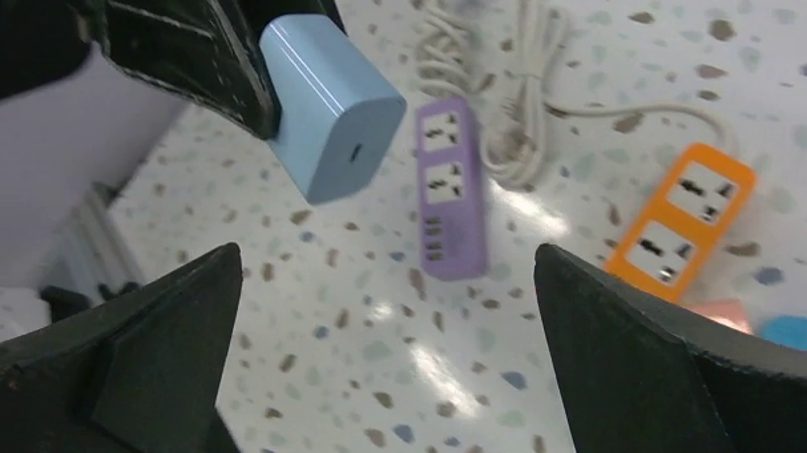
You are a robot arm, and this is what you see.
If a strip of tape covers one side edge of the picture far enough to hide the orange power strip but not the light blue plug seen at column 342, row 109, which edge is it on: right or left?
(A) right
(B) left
A
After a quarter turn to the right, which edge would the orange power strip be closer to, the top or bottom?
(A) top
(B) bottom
B
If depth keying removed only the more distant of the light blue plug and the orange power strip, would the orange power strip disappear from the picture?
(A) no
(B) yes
B
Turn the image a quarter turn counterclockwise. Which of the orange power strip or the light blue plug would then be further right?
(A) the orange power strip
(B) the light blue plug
A
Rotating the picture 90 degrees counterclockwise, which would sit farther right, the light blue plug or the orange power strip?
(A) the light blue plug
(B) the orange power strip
B
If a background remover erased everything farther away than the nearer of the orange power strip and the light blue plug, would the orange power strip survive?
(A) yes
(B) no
B
